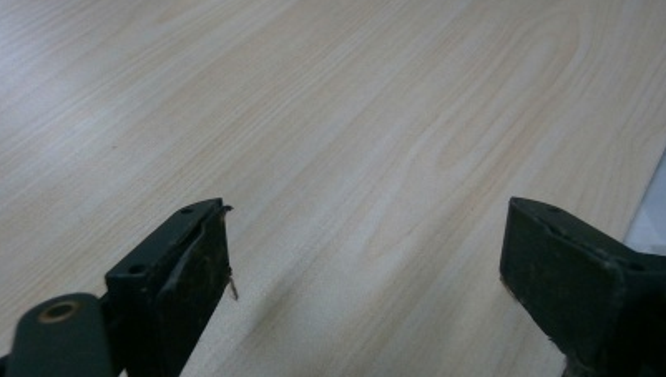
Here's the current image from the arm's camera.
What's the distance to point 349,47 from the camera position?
18.5 cm
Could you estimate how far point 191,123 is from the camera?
16.5 cm
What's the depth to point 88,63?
19.5 cm
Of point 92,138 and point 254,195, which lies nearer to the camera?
point 254,195
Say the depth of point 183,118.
16.7 cm
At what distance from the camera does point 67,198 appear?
14.8 cm
